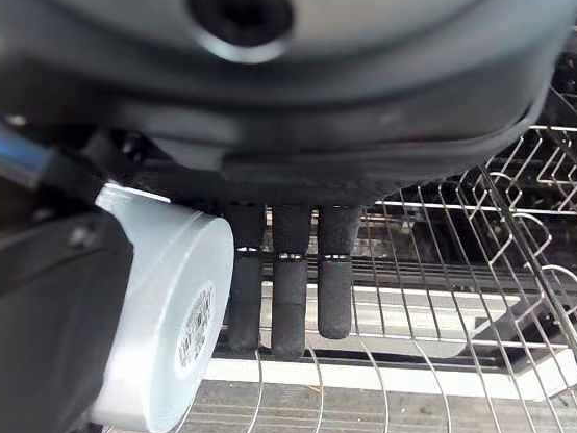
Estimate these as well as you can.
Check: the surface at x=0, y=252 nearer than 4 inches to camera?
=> Yes.
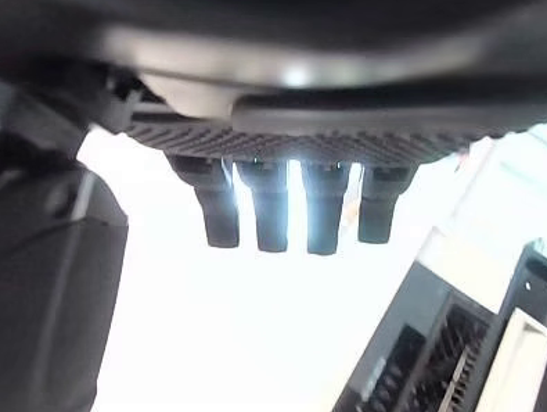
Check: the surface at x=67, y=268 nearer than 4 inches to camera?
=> Yes.
